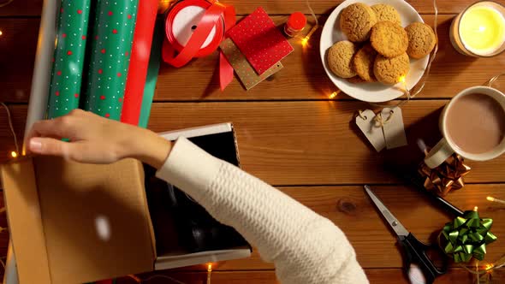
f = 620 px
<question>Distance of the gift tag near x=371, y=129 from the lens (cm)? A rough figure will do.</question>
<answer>98</answer>
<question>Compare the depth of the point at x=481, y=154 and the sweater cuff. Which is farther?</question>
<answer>point at x=481, y=154</answer>
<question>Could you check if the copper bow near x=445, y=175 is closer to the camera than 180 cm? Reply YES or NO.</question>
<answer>YES.</answer>
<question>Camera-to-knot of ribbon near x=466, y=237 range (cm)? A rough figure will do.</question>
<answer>95</answer>
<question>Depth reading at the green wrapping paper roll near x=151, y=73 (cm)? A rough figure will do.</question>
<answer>97</answer>
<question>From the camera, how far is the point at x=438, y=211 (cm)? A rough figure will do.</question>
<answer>99</answer>
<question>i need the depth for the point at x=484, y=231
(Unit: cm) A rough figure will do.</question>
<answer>95</answer>
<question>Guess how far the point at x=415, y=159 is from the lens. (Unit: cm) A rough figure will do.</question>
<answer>99</answer>
